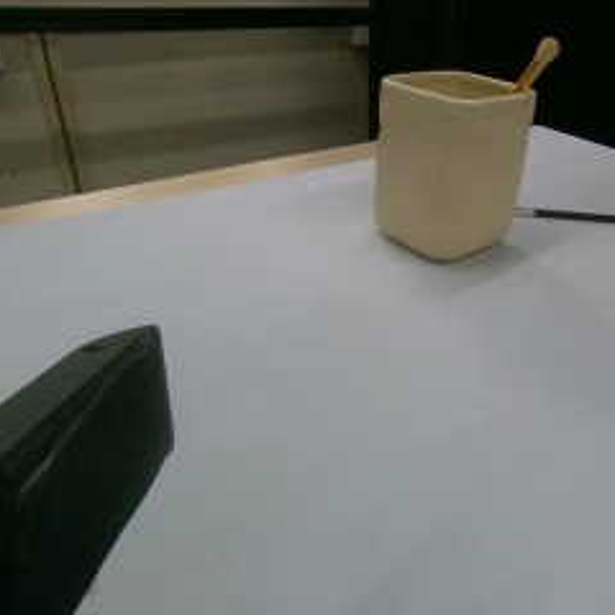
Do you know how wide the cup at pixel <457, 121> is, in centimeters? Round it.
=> 10
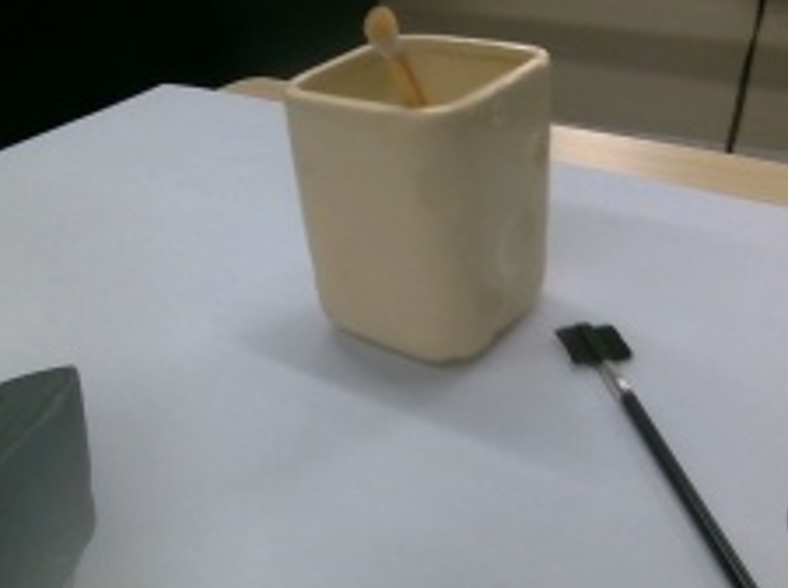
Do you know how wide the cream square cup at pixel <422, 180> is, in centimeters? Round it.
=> 10
